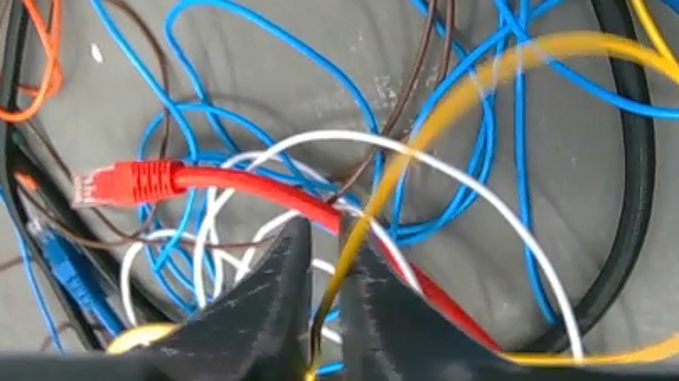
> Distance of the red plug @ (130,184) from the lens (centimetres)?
About 20 centimetres.
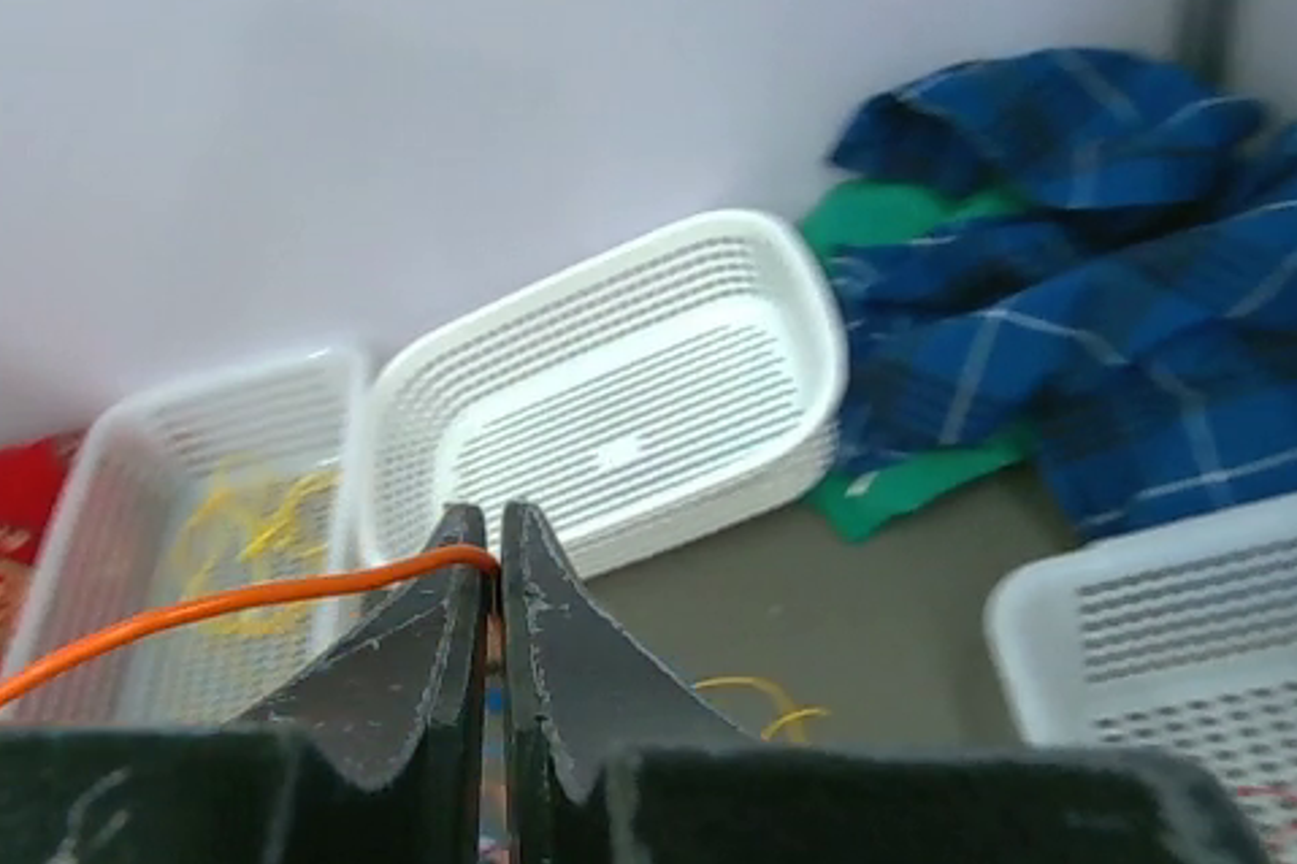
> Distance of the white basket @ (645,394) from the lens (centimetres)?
About 82 centimetres.
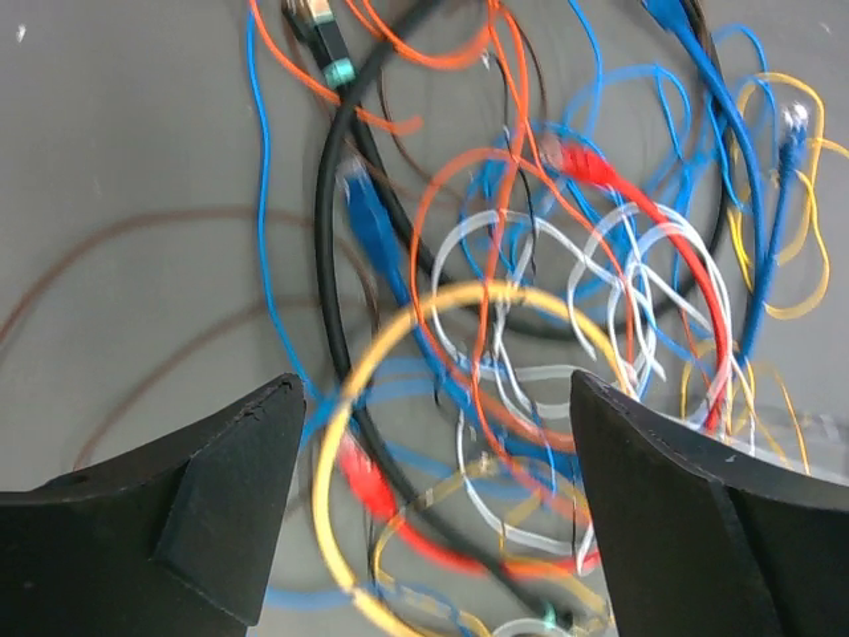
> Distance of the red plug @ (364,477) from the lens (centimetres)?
About 22 centimetres.
